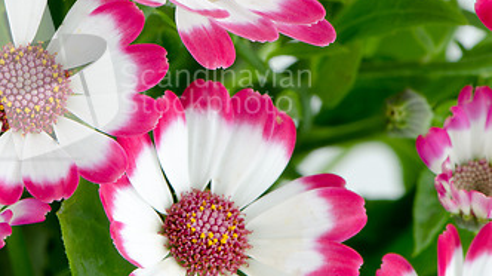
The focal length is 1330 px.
the pink flower with white center @ (30, 77) → the magenta petal @ (205, 40) length: 3.1 cm.
the magenta petal @ (205, 40) depth from viewpoint: 21.4 cm.
estimated depth of point (477, 178): 25.0 cm.
